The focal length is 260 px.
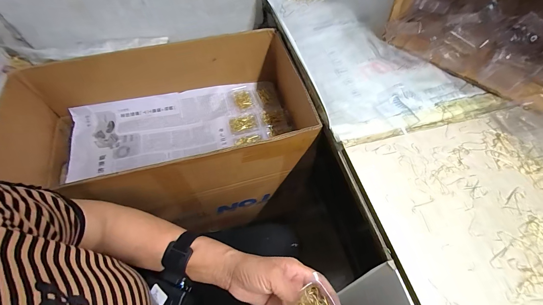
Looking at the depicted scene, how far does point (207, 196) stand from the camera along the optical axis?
59.8 cm

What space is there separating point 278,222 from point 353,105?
746 mm

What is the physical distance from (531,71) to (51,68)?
0.931 m

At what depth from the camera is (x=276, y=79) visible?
75.5cm

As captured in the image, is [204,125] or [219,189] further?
[204,125]

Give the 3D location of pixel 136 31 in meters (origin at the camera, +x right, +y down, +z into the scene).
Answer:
(-0.347, -0.312, 0.669)

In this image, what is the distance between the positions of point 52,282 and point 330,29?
2.066 ft

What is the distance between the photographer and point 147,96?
0.701m

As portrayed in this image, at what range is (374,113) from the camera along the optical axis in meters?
0.478

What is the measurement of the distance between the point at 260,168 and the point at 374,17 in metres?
0.433

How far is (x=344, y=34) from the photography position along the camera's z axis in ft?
1.932

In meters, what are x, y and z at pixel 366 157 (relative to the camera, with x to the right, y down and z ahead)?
(0.160, 0.008, 0.436)

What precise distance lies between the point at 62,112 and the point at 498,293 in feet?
3.044

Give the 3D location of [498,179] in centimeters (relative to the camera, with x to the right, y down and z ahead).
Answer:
(35.2, 4.3, 40.5)

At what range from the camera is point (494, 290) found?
32.6cm

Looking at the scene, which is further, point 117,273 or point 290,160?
point 290,160

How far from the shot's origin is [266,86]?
0.757 m

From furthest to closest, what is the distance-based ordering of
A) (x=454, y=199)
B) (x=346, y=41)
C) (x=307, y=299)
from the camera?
(x=346, y=41) > (x=454, y=199) > (x=307, y=299)

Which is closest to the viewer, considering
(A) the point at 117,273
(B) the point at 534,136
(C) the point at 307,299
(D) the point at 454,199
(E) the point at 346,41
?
(A) the point at 117,273

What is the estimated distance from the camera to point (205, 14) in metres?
0.681

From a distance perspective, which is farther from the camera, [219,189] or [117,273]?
[219,189]

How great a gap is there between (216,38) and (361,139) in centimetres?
40.8

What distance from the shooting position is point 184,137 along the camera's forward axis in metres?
0.677
